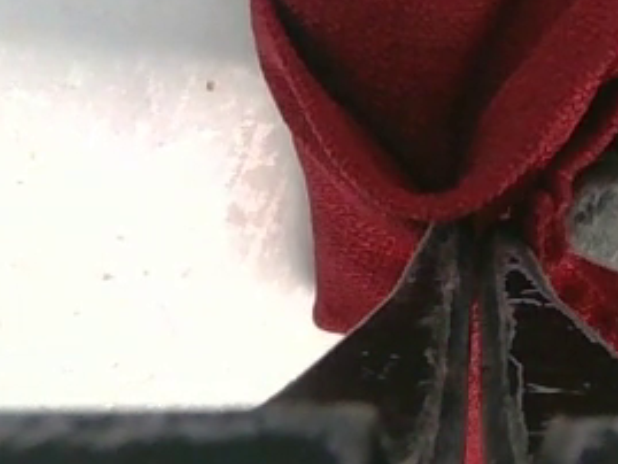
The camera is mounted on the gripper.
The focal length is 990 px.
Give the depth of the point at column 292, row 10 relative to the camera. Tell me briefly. The point at column 292, row 10 sits 134 millimetres from the camera.
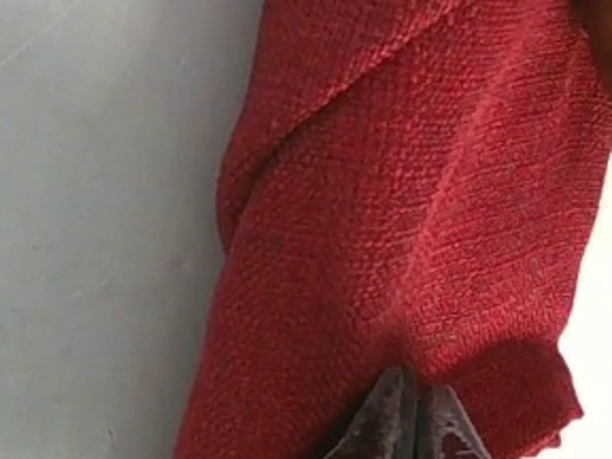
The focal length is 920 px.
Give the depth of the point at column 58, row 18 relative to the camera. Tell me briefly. The point at column 58, row 18 sits 94 millimetres from the camera.
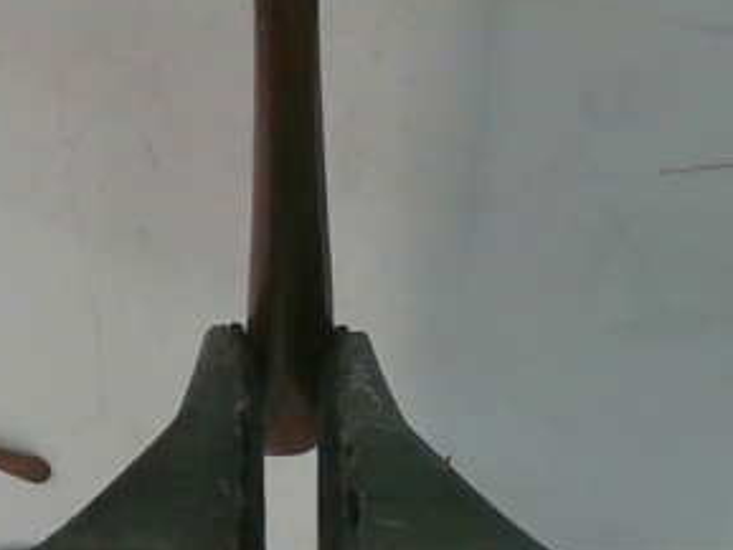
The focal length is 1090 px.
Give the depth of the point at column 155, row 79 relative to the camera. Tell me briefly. The point at column 155, row 79 sits 365 millimetres from the camera.
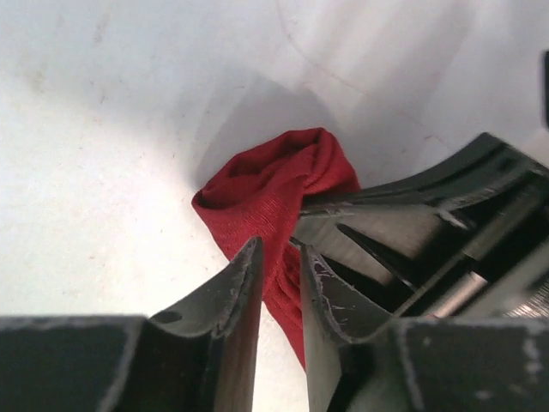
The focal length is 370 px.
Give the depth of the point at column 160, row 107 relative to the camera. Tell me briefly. The point at column 160, row 107 sits 165 millimetres from the camera.
